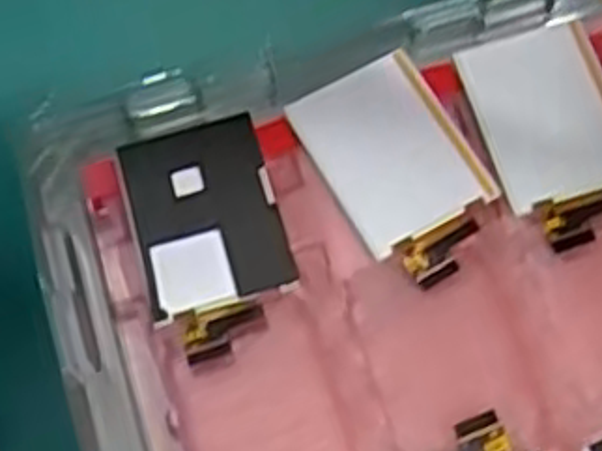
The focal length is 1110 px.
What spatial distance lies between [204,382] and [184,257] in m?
0.030

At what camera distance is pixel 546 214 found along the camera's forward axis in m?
0.264

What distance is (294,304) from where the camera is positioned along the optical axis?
26.2cm

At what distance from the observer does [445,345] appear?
0.259m

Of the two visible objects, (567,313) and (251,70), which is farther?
(251,70)

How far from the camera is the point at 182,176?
269mm

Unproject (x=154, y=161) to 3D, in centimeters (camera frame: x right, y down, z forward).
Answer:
(-3.6, -1.6, 27.2)

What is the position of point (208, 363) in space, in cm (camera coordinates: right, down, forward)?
(-2.1, 3.2, 25.6)

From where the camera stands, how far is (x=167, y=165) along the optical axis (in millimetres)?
271

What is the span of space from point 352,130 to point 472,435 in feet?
0.263

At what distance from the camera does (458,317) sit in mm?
260

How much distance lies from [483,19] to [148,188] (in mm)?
102

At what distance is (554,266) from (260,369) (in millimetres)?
73

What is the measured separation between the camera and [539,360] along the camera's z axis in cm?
25.6

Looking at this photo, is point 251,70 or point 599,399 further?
point 251,70

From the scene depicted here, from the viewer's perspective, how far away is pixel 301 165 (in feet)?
0.907

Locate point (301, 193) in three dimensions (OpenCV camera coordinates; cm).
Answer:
(0.0, -0.8, 27.4)

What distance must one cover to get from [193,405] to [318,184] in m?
0.062

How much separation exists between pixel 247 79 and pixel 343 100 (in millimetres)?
29

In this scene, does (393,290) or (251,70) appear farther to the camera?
(251,70)

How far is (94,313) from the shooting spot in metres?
0.269
